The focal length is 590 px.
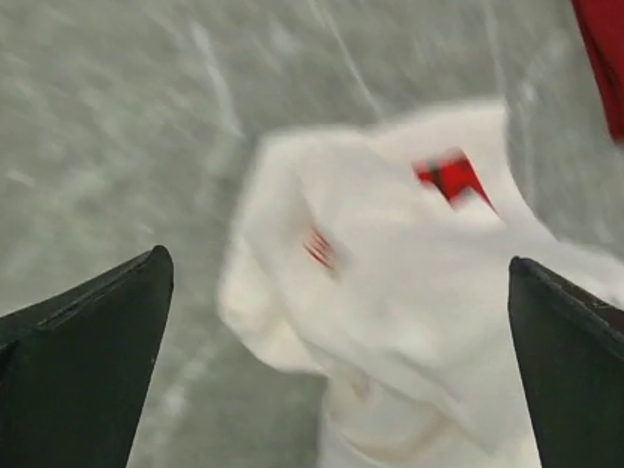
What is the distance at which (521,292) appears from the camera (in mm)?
135

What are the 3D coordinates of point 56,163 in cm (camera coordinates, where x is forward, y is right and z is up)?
(41.2, -17.4, 4.8)

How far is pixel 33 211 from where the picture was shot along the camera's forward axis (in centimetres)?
40.2

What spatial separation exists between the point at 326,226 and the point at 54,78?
0.739ft

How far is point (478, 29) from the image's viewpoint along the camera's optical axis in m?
0.509

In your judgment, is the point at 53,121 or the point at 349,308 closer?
the point at 349,308

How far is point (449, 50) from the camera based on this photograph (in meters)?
0.497

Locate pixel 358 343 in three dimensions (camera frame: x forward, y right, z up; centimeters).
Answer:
(33.1, 2.7, -6.1)

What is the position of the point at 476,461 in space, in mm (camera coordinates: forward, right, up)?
(383, 108, -149)

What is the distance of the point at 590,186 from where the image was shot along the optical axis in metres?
0.492

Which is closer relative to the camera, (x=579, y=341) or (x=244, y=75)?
(x=579, y=341)

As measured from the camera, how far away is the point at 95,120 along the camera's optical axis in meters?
0.424

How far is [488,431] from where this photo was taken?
33.5 cm

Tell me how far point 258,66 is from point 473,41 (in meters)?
0.196

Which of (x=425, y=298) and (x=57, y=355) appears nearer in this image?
(x=57, y=355)

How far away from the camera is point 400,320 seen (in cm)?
32.3

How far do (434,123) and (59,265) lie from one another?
29.2 centimetres

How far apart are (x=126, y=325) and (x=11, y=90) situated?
0.358 m

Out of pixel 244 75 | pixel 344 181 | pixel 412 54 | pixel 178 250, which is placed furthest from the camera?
pixel 412 54

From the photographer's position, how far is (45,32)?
43.2 cm

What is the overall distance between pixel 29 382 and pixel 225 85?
1.255 feet

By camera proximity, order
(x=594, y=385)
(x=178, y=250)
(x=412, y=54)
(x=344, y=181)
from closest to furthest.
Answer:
(x=594, y=385) < (x=344, y=181) < (x=178, y=250) < (x=412, y=54)
